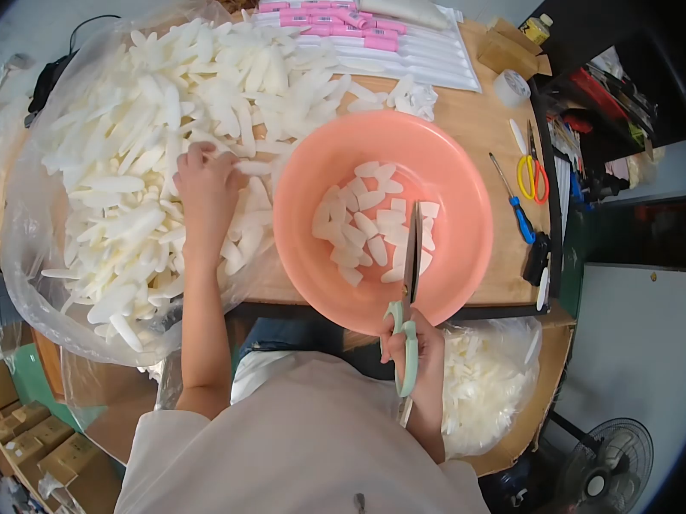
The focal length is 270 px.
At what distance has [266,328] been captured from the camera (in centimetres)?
49.9

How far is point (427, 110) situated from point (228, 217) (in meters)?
0.384

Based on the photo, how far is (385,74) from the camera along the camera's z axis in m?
0.405

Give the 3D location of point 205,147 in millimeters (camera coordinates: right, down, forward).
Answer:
(-178, -147, 294)

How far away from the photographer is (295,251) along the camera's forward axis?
0.341 meters

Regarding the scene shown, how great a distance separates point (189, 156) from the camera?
26.6 centimetres

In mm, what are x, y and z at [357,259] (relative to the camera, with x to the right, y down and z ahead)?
(23, 4, 402)

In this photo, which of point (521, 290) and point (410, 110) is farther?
point (521, 290)

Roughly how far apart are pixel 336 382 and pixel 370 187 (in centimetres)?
31.1

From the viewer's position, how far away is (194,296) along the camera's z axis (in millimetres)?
277

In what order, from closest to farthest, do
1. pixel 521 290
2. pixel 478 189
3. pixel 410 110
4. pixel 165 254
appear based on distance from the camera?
pixel 165 254 < pixel 478 189 < pixel 410 110 < pixel 521 290

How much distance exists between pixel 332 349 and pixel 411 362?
0.263 meters

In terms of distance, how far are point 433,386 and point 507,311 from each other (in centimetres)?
31.2

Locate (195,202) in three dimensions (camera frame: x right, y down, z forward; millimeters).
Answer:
(-167, -64, 263)

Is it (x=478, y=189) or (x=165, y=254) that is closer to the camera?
(x=165, y=254)

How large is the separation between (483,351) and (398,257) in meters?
0.640

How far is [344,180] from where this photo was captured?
1.354ft

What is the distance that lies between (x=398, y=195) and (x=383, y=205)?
0.031 meters

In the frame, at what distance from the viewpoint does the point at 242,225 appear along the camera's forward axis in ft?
1.185

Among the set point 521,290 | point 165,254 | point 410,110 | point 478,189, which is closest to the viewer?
point 165,254

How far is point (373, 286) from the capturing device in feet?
1.372

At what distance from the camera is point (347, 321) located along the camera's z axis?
33.4 centimetres
